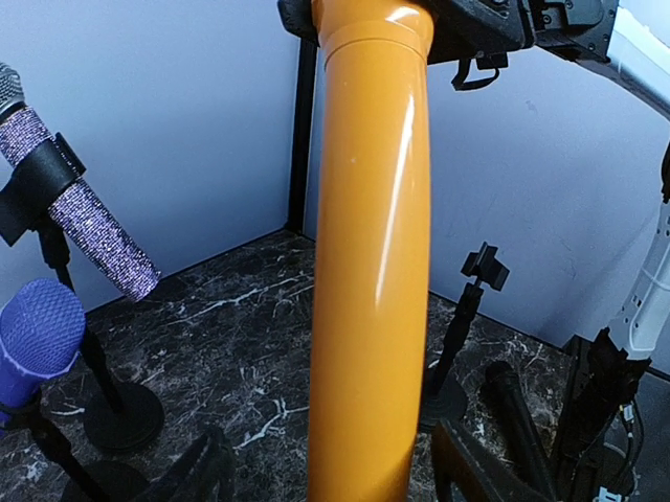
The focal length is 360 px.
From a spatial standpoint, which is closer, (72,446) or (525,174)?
(72,446)

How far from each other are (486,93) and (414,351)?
630 millimetres

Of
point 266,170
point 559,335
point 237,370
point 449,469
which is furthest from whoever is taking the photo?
point 266,170

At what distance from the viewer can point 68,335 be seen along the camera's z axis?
139 millimetres

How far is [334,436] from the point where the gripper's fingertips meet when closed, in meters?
0.008

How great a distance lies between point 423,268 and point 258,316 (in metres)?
0.53

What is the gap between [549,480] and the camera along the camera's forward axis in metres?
0.30

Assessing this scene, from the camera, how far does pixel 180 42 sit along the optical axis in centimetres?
52.4

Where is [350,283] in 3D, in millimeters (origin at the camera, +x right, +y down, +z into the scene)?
(6, 8, 90)

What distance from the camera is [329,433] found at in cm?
8.7

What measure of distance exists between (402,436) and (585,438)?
1.612 feet

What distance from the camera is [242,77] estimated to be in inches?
26.10

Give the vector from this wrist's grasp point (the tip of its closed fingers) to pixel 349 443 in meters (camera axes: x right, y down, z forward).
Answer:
(0.004, -0.004, -0.008)

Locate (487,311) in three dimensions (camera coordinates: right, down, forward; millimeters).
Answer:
(341, 124, 703)

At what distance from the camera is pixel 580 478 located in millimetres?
319

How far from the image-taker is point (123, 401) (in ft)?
1.24

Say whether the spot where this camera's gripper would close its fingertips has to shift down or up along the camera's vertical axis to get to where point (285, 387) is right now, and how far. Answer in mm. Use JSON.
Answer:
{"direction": "down", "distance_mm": 129}

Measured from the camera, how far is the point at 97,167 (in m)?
0.50

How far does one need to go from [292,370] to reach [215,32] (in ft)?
2.00

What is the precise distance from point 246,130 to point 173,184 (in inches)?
7.90

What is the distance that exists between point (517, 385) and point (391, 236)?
459 mm

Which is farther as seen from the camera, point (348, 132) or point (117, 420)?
point (117, 420)

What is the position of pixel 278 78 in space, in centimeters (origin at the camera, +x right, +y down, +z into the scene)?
(-10.6, -39.0, 74.0)

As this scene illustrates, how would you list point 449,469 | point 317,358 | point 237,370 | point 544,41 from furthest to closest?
point 237,370, point 544,41, point 317,358, point 449,469

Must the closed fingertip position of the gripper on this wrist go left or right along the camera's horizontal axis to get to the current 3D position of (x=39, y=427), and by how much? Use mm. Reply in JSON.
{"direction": "left", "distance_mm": 210}

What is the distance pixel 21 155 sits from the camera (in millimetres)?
187

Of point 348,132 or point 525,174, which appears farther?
point 525,174
